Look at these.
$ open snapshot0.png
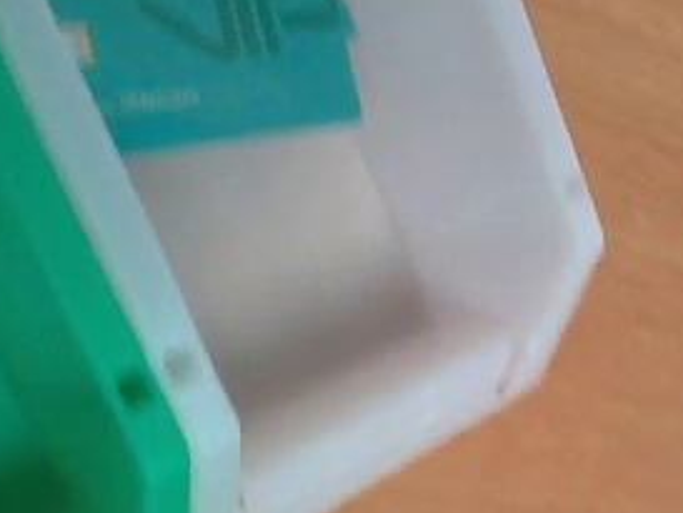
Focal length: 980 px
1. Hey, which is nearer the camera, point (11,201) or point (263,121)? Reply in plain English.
Closer: point (11,201)
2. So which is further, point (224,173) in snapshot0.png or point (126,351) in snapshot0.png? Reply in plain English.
Point (224,173) in snapshot0.png.
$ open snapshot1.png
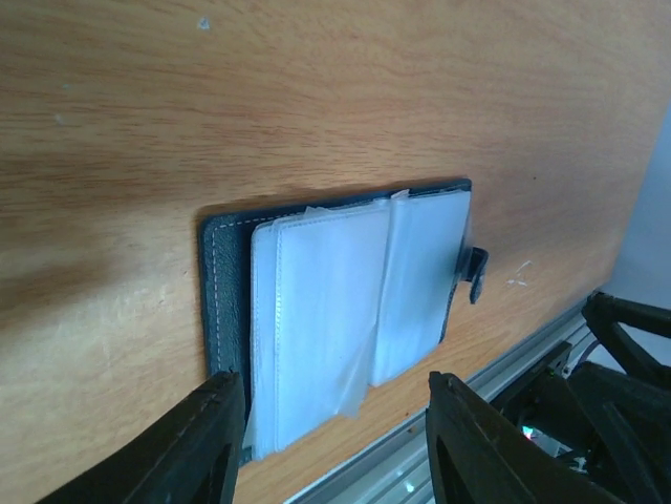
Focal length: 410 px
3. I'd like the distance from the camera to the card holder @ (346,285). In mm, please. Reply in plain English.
I'd estimate 165 mm.
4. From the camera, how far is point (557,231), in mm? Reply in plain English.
It's about 364 mm away.
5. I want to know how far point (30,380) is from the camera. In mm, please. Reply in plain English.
Around 105 mm.
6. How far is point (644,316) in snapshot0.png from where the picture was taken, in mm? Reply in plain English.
359 mm.
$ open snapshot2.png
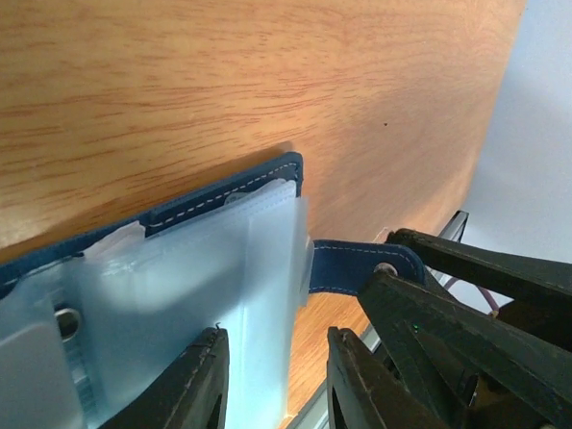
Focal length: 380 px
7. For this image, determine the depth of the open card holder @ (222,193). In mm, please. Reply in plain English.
Approximately 91 mm.
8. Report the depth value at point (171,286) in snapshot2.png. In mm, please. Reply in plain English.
It's about 78 mm away.
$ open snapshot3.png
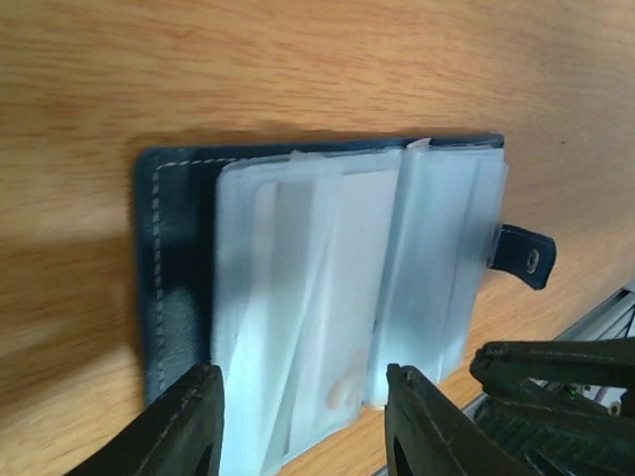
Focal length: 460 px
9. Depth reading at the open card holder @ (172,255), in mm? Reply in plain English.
Maybe 99 mm.
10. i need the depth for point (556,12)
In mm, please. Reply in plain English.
Depth: 198 mm.
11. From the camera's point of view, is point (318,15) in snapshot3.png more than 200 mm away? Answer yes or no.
No.
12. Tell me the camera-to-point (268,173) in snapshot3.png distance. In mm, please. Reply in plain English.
It's roughly 101 mm from the lens.
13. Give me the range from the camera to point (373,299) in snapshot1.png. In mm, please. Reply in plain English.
That's 181 mm.
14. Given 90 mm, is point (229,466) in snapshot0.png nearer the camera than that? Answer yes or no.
No.
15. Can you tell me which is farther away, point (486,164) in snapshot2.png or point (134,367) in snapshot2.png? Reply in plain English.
point (486,164) in snapshot2.png
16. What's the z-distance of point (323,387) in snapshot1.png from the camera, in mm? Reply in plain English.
Its depth is about 174 mm.
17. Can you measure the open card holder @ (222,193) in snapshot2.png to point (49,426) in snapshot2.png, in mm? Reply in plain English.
57 mm or so.
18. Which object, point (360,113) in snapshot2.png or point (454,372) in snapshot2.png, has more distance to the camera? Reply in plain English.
Point (360,113) in snapshot2.png, it's more distant.
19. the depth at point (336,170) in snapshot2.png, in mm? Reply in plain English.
I'd say 154 mm.
